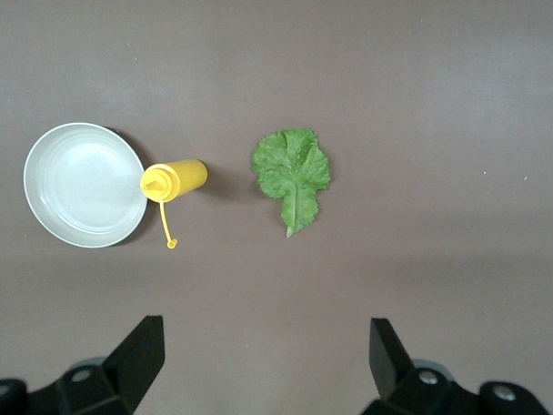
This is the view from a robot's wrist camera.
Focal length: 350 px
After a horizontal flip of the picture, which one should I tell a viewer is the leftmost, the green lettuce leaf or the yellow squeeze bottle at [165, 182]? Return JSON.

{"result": "the green lettuce leaf"}

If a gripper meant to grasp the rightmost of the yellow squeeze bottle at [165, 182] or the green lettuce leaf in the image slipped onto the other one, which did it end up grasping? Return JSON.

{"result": "the yellow squeeze bottle"}

